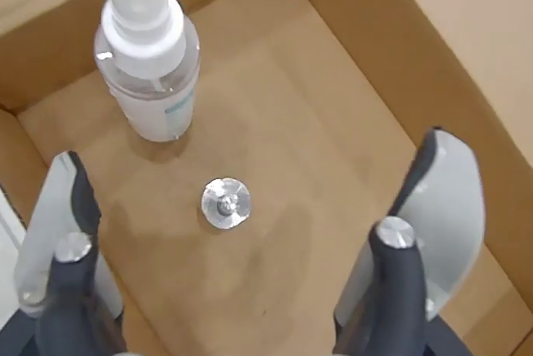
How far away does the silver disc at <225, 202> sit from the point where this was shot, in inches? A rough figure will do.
Roughly 9 in from the viewpoint.
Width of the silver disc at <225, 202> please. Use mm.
Maybe 29 mm.
